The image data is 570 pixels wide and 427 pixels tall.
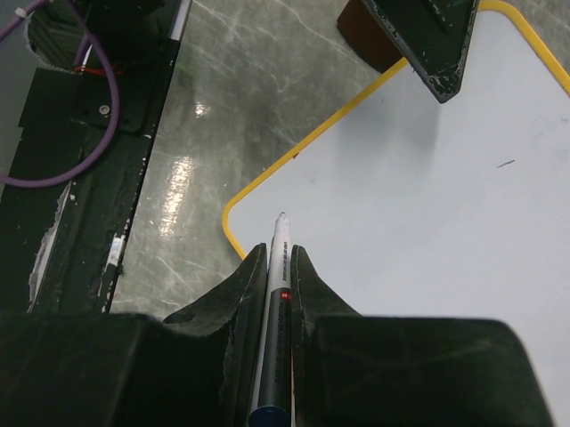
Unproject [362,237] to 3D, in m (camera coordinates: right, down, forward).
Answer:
(0.055, 0.020, 0.271)

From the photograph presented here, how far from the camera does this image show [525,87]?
21.0cm

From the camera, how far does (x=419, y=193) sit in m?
0.246

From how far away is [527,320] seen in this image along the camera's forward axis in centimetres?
24.1

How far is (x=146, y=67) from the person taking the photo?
366mm

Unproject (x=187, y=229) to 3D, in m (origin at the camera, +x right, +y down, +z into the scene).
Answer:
(-0.105, 0.018, 0.352)

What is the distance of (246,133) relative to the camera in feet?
1.242

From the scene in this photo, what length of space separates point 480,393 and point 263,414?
66mm

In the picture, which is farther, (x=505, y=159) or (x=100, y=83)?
(x=100, y=83)

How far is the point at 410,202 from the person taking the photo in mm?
251

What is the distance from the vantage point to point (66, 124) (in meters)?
0.347

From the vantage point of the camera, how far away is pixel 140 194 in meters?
0.352

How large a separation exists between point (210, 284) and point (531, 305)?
26.8cm

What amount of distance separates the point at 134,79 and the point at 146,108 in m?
0.033

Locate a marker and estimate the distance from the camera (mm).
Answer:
[281, 232], 171 mm

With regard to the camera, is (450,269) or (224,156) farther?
(224,156)

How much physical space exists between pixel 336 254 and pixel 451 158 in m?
0.113

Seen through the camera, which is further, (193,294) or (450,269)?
(193,294)
